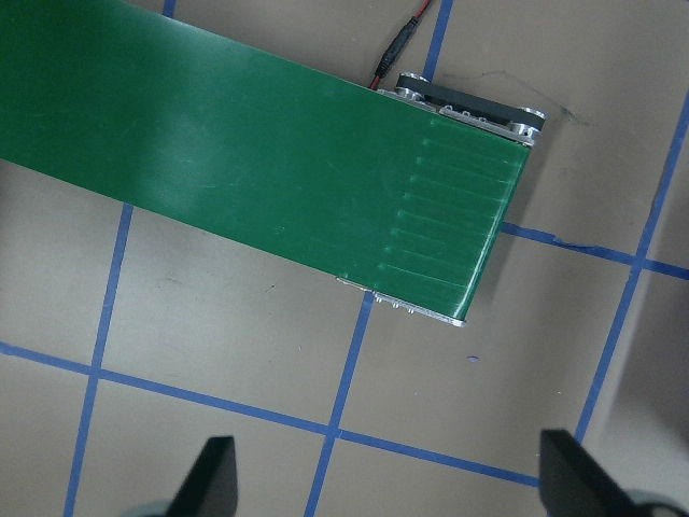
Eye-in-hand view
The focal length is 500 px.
the point at (x=651, y=95) depth estimate ... 0.454 m
greater camera distance (the point at (x=585, y=235), the point at (x=54, y=117)) ... The point at (x=585, y=235)
the point at (x=566, y=95) z distance from camera ... 0.455 m
depth at the point at (x=546, y=61) ... 0.452 m
range to the point at (x=423, y=70) ... 0.455 m
